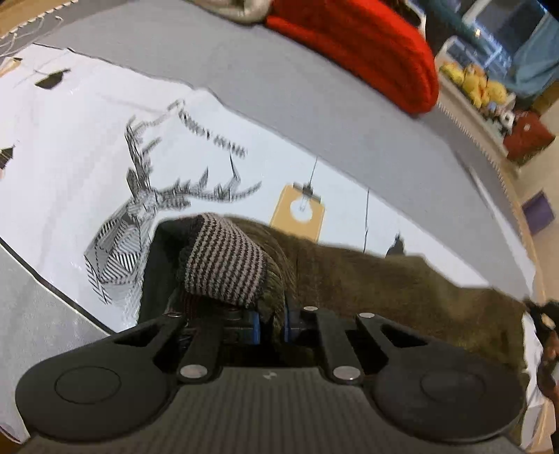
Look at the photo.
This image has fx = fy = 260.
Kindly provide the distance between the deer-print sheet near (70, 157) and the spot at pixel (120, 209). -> 9.6 centimetres
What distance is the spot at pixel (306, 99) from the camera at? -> 43.5 centimetres
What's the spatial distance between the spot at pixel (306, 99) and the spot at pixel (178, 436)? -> 49.7 centimetres
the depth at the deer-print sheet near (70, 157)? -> 20.6 centimetres
